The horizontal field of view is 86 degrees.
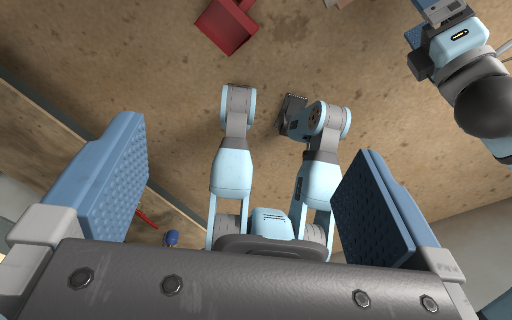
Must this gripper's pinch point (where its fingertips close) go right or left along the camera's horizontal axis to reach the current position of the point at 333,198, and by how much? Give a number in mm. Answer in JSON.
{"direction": "right", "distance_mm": 44}

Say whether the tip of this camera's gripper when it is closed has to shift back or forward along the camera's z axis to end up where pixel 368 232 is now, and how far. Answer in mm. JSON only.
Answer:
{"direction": "back", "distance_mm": 22}

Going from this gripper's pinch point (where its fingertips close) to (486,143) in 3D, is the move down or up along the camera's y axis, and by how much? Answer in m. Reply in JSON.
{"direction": "up", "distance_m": 0.023}

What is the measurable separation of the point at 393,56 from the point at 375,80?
0.438 ft

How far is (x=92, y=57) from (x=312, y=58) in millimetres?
1056

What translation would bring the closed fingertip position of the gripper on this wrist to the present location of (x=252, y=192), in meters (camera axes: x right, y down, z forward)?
(-0.022, 0.231, 1.830)

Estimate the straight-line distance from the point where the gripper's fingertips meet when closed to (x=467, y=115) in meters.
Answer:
0.333

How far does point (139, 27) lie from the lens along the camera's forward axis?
1227 mm

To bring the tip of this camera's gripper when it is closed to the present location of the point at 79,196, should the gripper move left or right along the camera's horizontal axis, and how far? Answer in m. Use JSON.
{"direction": "left", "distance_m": 0.046}

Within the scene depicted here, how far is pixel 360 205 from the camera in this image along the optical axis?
117mm

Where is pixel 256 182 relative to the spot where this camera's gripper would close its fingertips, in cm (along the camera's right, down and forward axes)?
(0.6, 15.4, 176.3)

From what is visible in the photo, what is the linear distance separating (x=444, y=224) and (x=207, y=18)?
2.256 meters

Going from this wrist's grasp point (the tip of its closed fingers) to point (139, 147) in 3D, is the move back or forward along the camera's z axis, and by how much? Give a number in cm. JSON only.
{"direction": "back", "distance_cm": 2.1}

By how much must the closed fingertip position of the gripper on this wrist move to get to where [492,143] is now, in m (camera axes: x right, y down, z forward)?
(0.307, -0.023, 0.222)

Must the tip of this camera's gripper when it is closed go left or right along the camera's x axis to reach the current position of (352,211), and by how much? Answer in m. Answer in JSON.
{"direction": "right", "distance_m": 0.046}

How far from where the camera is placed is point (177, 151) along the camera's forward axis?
5.586 feet

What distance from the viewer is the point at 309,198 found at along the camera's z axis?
3.012 feet

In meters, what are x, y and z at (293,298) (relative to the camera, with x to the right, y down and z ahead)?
(0.008, 0.031, 0.061)

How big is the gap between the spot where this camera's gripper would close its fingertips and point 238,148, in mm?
772

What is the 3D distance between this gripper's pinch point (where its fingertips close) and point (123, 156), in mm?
56
